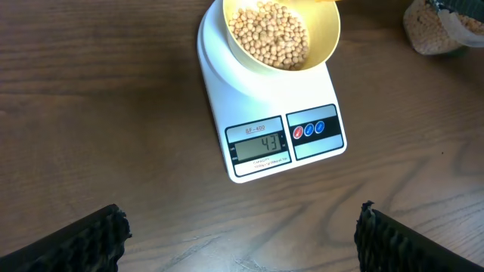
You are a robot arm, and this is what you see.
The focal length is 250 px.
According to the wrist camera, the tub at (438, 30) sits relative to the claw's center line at 5.7 cm up.
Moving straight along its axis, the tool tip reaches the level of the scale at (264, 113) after 18.7 cm.
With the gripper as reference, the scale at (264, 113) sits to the right.
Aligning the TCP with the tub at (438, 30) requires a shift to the right.
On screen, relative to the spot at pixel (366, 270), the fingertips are higher.
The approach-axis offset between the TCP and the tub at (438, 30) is 27.9 cm.
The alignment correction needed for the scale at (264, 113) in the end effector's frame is 2.3 cm right and 2.6 cm down.
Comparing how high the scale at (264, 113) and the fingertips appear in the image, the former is higher.
